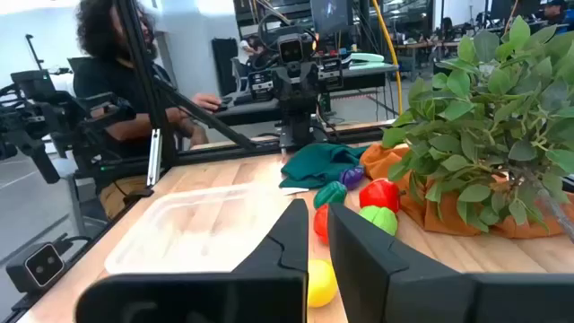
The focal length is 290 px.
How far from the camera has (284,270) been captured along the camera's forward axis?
0.06 metres

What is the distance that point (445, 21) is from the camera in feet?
13.01

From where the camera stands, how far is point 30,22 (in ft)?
11.42

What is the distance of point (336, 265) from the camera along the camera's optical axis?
94mm

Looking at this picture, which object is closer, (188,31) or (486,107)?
(486,107)

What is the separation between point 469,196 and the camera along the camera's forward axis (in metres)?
0.33

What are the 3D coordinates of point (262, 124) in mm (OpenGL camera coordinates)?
(-84, 148, -1124)

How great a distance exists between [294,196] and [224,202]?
0.13m

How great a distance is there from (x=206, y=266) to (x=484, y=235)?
1.150 feet

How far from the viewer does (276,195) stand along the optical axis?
53.6cm

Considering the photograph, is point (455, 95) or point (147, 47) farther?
point (147, 47)

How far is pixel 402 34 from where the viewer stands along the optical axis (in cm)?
409.7

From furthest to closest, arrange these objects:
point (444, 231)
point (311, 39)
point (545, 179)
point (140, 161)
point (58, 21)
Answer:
point (58, 21) → point (140, 161) → point (311, 39) → point (444, 231) → point (545, 179)

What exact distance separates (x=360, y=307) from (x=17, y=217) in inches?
134.69

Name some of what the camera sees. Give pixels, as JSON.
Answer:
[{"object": "person", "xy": [117, 54]}]

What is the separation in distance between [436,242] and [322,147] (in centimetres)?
32.3

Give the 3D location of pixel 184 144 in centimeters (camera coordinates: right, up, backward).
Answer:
(-29.2, 5.2, -85.2)

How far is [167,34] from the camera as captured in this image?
4.06 m
